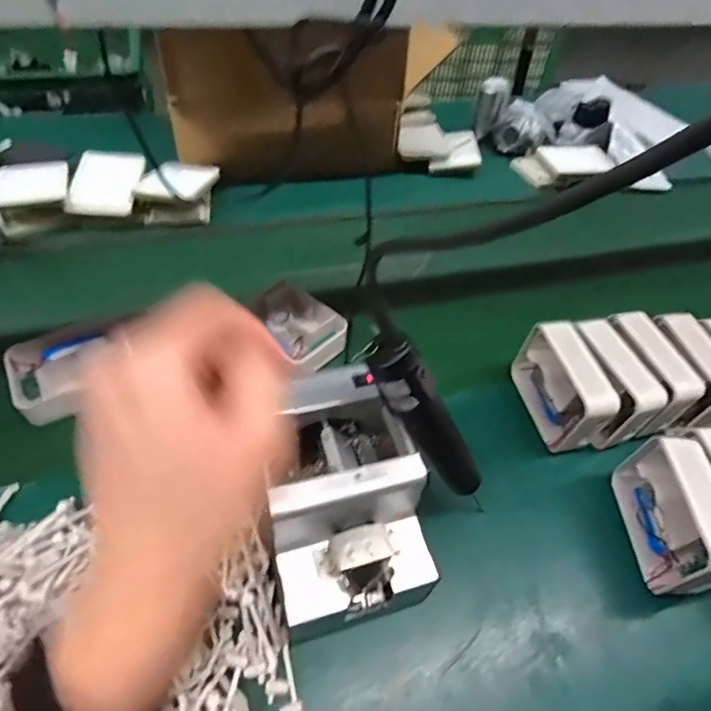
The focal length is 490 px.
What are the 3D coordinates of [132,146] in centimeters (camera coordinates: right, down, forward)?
(-47.4, -44.4, 102.9)

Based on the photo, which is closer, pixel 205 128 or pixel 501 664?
pixel 501 664

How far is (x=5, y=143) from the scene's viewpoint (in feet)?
2.910

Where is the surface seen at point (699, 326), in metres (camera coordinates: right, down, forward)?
(0.405, -0.034, 0.571)

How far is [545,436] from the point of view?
0.575 m

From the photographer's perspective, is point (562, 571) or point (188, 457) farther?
point (562, 571)

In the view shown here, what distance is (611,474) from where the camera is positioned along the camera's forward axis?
0.540 m

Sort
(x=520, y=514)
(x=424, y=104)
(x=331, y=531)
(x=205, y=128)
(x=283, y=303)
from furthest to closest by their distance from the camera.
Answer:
(x=424, y=104), (x=205, y=128), (x=283, y=303), (x=520, y=514), (x=331, y=531)

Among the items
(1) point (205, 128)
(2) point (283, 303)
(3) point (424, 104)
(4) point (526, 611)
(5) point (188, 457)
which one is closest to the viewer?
(5) point (188, 457)

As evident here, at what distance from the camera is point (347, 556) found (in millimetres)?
371

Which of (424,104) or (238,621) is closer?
(238,621)

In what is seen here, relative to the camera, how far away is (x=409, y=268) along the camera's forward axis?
2.860 feet

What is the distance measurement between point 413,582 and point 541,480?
0.755ft

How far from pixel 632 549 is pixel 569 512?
0.216 ft

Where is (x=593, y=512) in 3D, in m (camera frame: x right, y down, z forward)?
(0.254, 0.168, 0.518)

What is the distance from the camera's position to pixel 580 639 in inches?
17.50

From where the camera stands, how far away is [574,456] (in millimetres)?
571

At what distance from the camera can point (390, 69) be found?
2.575 feet

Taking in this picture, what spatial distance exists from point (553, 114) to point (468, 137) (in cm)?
27.5

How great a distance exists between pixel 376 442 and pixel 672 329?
38.5 cm

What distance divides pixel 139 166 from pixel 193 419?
748mm

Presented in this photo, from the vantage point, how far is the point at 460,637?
1.436 feet

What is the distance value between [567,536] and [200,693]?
1.213 ft
